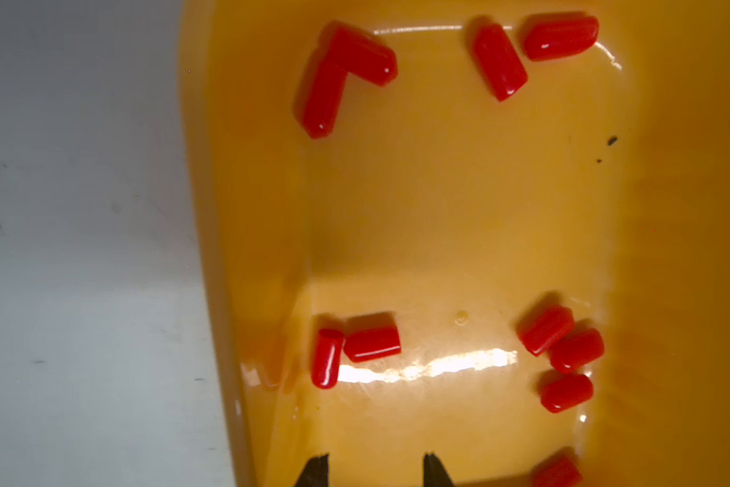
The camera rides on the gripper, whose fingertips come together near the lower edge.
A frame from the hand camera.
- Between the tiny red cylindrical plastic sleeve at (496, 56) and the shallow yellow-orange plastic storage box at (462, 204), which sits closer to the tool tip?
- the shallow yellow-orange plastic storage box
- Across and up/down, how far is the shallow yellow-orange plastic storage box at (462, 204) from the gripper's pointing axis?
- 3.5 cm right and 4.7 cm up
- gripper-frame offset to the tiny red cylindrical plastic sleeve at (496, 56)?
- 4.4 cm right, 9.6 cm up and 8.3 cm forward
